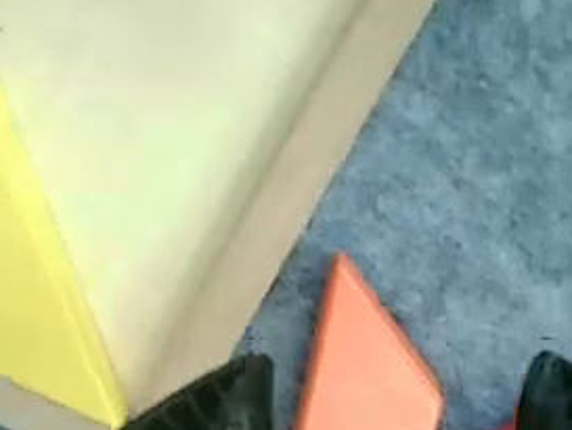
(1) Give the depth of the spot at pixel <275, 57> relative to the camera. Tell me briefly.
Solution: 6.2 inches.
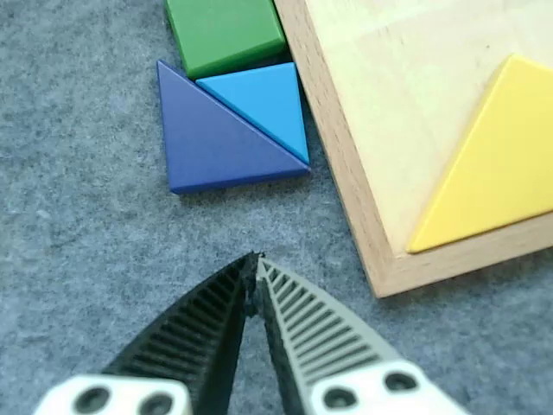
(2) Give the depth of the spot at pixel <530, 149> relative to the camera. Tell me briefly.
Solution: 4.6 inches.
